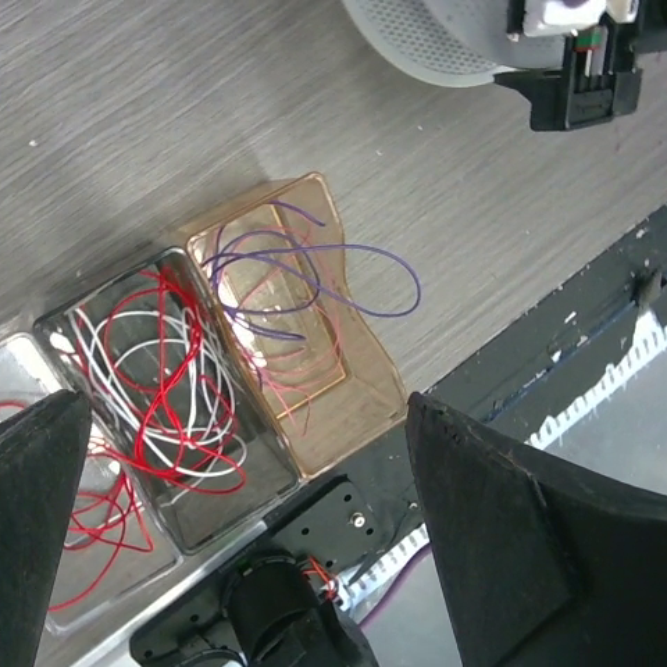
What's the spacing between the jaw tips and the round white perforated spool @ (400, 28)?
Options: 529 millimetres | 131 millimetres | 65 millimetres | 264 millimetres
Answer: 264 millimetres
